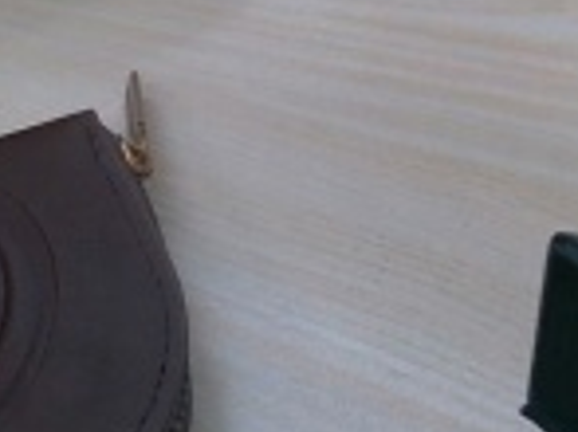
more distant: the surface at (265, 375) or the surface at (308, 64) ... The surface at (308, 64)
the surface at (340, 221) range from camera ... 0.179 metres
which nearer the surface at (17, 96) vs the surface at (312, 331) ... The surface at (312, 331)
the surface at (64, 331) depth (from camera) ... 0.140 metres
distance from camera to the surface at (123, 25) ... 0.216 metres
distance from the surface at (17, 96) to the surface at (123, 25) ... 0.033 metres
